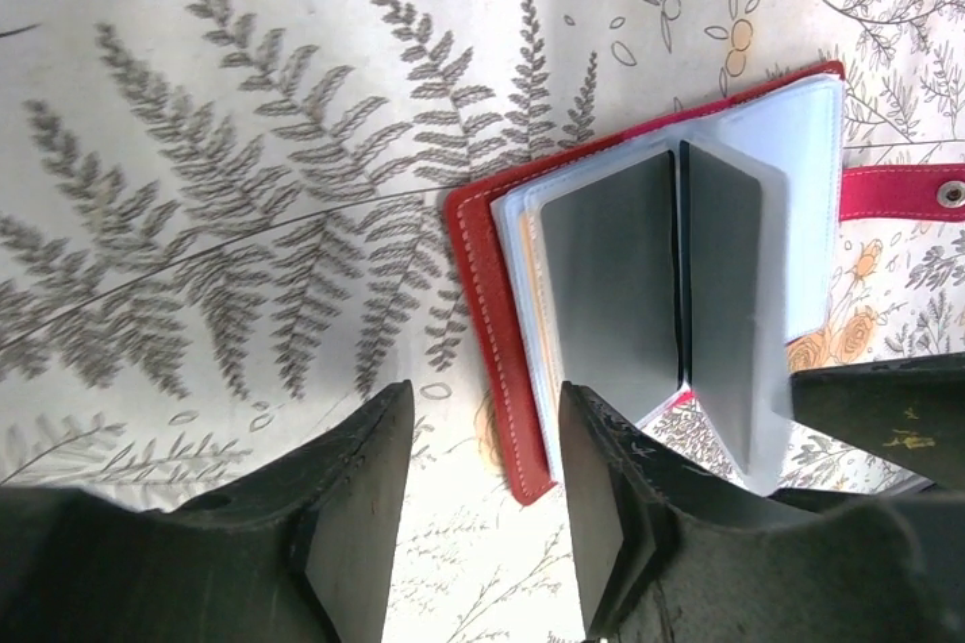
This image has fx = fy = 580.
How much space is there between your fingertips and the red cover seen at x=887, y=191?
Distance is 7.3 inches.
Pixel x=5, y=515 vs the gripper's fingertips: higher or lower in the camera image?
In the camera image, pixel x=5, y=515 appears lower than the gripper's fingertips.
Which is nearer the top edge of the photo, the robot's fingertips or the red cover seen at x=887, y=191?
The red cover seen at x=887, y=191 is closer to the top edge than the robot's fingertips.
